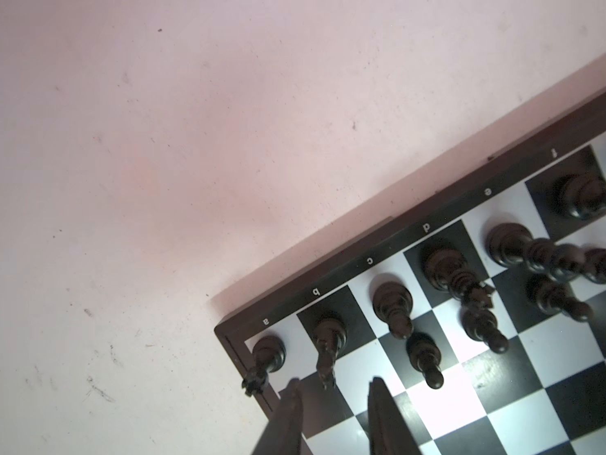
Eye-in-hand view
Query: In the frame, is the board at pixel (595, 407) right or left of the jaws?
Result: right
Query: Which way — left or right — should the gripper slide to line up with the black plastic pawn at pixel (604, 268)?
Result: right
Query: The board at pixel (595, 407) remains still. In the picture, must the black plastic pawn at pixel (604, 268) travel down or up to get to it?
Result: down
